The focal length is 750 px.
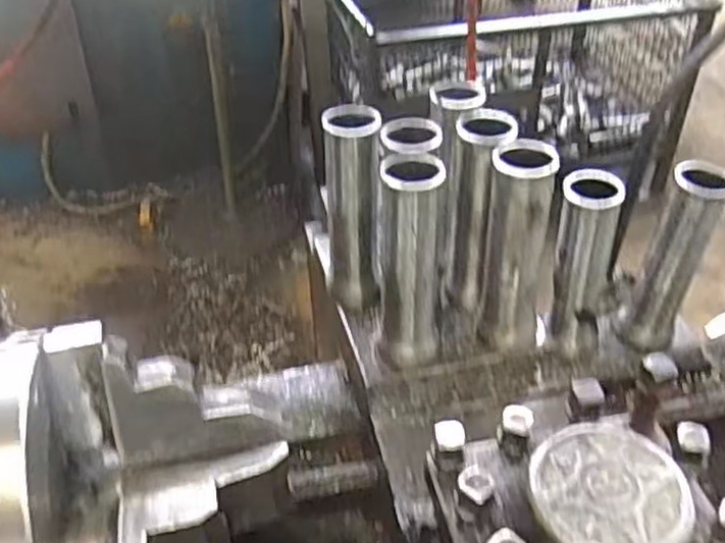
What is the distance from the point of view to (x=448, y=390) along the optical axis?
26.01 inches

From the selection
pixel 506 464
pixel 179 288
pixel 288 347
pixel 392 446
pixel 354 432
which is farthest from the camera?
pixel 179 288

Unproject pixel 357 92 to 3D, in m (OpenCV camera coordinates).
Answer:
(-0.015, -0.506, 2.103)

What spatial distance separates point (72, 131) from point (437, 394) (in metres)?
2.007

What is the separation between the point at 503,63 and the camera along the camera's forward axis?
2.369 meters

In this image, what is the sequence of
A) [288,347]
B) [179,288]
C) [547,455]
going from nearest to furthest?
[547,455], [288,347], [179,288]

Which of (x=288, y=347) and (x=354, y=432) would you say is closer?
(x=354, y=432)

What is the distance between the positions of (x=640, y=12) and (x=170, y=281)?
1587 mm

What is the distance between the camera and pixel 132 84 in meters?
2.296

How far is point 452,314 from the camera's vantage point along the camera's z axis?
0.713 metres

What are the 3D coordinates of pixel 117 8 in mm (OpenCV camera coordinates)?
(-716, -770, 2169)

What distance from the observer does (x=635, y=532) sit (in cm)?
37.0

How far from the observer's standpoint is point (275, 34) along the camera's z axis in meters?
2.167

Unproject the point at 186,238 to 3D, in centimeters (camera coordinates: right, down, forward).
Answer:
(-53.4, -9.9, 225.3)

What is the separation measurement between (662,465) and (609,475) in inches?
1.17

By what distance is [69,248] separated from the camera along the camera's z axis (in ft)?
7.435

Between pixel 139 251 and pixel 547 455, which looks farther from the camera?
pixel 139 251

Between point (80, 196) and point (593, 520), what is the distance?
7.602 feet

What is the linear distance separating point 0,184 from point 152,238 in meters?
0.522

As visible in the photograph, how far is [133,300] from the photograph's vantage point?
204.8 cm

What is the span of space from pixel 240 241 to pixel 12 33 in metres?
0.888

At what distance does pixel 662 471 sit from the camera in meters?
0.398

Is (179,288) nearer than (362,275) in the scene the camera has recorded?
No
